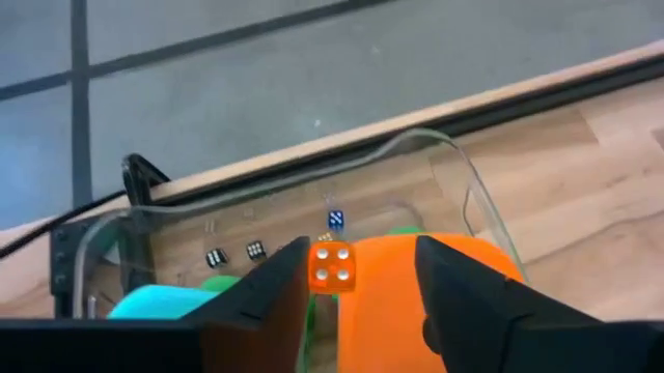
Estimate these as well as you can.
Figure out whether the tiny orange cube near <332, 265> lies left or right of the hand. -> left
